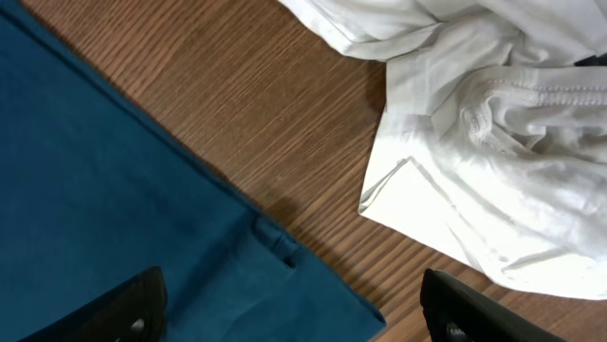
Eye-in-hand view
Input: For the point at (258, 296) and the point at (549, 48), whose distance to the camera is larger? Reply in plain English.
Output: Of the pair the point at (258, 296) and the point at (549, 48), the one farther out is the point at (258, 296).
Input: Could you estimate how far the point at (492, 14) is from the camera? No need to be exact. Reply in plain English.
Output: As far as I can tell, the point at (492, 14) is 150 mm from the camera.
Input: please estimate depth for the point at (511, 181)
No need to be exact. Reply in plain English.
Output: The z-distance from the camera to the point at (511, 181) is 172 mm.
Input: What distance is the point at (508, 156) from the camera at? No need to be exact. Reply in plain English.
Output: Looking through the camera, the point at (508, 156) is about 165 mm away.
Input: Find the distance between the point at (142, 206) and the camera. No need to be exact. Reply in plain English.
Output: As far as I can tell, the point at (142, 206) is 196 mm from the camera.
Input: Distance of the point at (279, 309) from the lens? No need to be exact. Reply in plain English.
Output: Relative to the camera, the point at (279, 309) sits at a depth of 202 mm.
